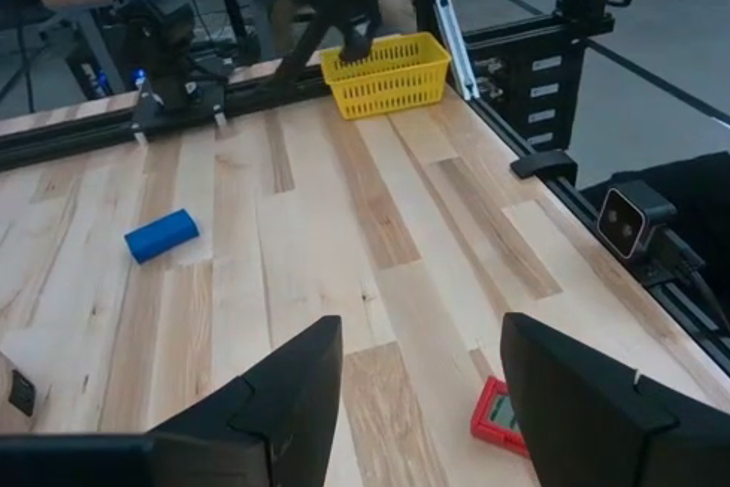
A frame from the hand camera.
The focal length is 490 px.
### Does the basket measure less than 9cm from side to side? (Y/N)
N.

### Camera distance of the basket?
59.2cm.

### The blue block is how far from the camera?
45.3cm.

